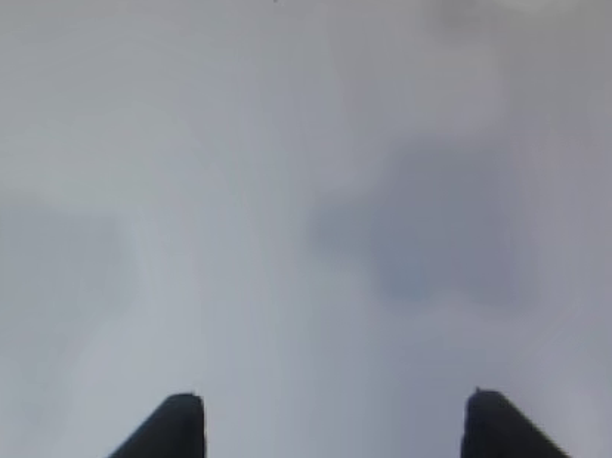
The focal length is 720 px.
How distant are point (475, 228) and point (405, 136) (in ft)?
0.152

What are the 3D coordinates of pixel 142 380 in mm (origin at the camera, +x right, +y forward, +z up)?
(-62, 275, -57)

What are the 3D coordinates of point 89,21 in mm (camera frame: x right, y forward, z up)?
(-85, 294, 82)

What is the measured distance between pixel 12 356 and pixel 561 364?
0.210m

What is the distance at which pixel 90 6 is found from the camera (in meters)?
0.295

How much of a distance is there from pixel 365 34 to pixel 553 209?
0.104 metres

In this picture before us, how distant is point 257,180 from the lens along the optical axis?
288 millimetres

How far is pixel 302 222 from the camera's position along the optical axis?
0.287 m

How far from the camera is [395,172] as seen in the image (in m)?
0.292

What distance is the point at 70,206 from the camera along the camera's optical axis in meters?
0.282

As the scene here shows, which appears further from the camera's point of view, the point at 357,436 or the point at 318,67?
the point at 318,67

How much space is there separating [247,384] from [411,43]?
153 millimetres

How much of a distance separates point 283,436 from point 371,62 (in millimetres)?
153

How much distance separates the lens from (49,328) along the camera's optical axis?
0.903ft

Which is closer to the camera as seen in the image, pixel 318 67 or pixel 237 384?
pixel 237 384

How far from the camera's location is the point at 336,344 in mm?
281

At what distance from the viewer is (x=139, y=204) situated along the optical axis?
0.284 meters

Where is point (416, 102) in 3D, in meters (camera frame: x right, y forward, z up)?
(0.045, 0.297, 0.051)

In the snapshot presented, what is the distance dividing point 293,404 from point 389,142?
0.363 ft

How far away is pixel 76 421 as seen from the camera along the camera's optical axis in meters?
0.271
